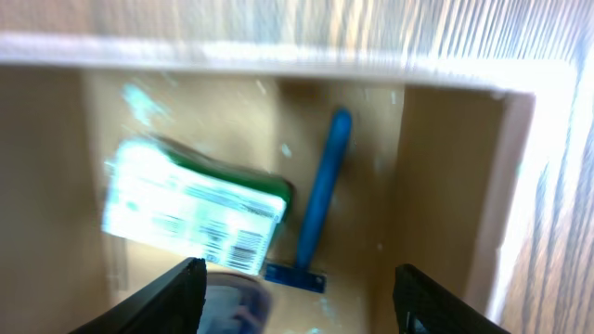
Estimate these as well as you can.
Relative to the gripper, where exactly is the blue handle at 337,142: left/right, above/below, ahead/behind, in mm? Number only. Use signs: + is right and up and forward.
+23, +10, +89
